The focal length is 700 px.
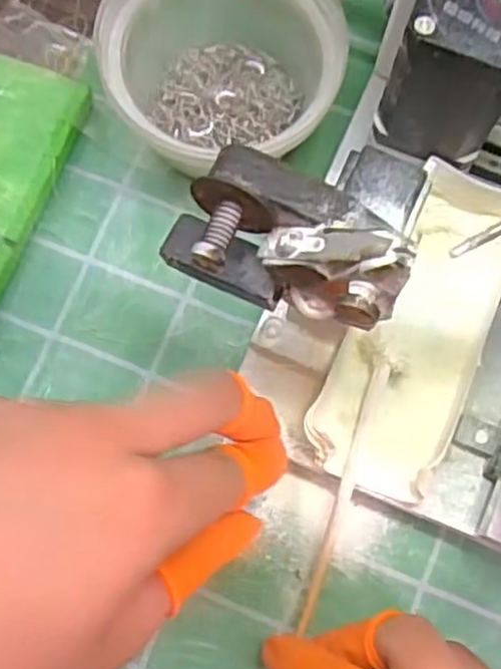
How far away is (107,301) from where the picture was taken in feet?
1.044

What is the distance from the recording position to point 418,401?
0.945ft

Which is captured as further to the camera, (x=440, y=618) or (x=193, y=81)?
(x=193, y=81)

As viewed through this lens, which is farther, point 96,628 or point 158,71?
point 158,71

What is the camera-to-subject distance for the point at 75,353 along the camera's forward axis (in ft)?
1.017

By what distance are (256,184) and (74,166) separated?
0.170m

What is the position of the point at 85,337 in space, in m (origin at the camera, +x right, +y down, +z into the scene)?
(-0.073, 0.002, 0.312)

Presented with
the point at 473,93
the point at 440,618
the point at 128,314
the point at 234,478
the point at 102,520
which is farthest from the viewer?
the point at 128,314

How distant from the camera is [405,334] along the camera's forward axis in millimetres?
299

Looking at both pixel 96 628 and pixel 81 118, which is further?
pixel 81 118

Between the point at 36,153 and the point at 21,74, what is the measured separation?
4.2cm

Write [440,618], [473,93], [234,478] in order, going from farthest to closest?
[440,618] → [473,93] → [234,478]

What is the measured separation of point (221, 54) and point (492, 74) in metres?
0.150

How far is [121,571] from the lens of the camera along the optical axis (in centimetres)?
17.4

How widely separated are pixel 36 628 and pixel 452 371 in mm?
195

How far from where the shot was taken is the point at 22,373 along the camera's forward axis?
306 millimetres

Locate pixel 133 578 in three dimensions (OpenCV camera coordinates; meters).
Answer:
(-0.031, 0.064, 0.177)

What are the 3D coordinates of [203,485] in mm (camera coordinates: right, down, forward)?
(-13, 44, 197)

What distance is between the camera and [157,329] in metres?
0.315

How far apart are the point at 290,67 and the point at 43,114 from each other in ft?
0.374

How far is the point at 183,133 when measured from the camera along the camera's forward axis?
1.047 ft

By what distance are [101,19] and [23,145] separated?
6.6cm

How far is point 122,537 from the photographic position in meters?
0.173
